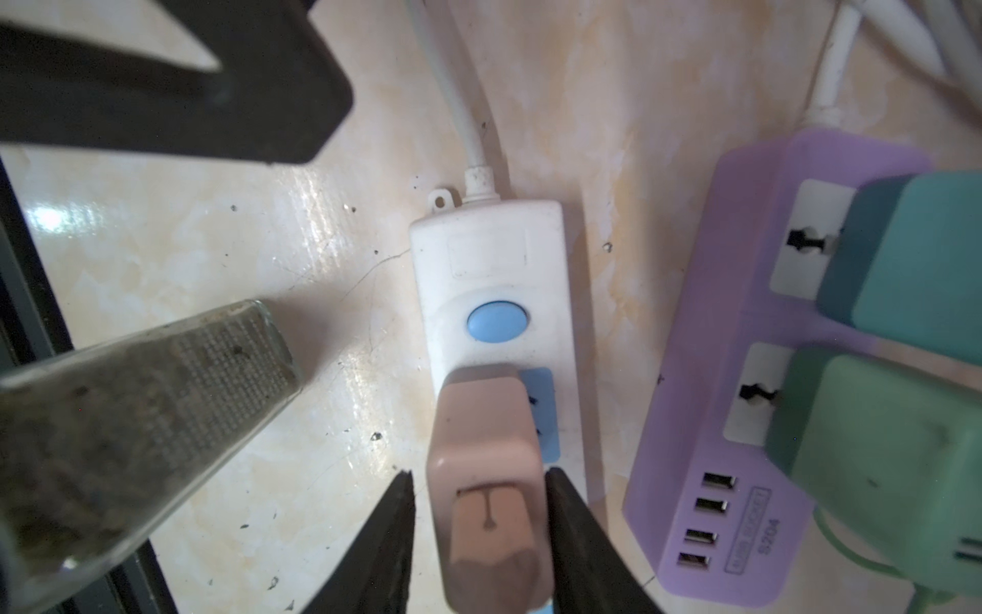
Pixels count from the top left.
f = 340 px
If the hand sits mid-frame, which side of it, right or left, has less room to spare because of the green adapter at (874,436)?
right

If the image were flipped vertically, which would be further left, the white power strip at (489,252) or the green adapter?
the white power strip

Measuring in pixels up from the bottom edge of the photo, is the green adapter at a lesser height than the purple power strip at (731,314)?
yes

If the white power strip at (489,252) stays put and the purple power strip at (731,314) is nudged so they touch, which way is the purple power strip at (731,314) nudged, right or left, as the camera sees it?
left

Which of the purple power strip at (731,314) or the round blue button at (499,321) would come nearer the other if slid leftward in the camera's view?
the purple power strip

